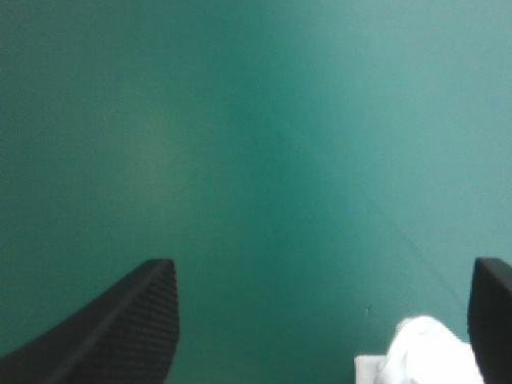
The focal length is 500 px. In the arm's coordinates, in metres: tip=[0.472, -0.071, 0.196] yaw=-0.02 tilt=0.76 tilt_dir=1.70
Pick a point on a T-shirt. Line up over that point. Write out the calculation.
T-shirt: pixel (423, 375)
Going straight down, the gripper lands at: (364, 326)
Gap right in the image ≈ 0.023 m
Gap up in the image ≈ -0.021 m
Image right, in the arm's axes = (cos(yaw), sin(yaw)) = (cos(-0.02), sin(-0.02)) = (1.000, -0.020)
Image up, in the arm's axes = (-sin(yaw), cos(yaw)) = (0.020, 1.000)
Move = gap right × image right + gap up × image up = 0.023 × (1.000, -0.020) + (-0.021) × (0.020, 1.000) = (0.023, -0.021) m
Goal = tip + move = (0.472, -0.071) + (0.023, -0.021) = (0.495, -0.092) m
Length of the move = √(0.023² + (-0.021)²) = 0.031 m
Lined up to begin with (within 0.02 m)? 0.031 ≥ 0.02, so no
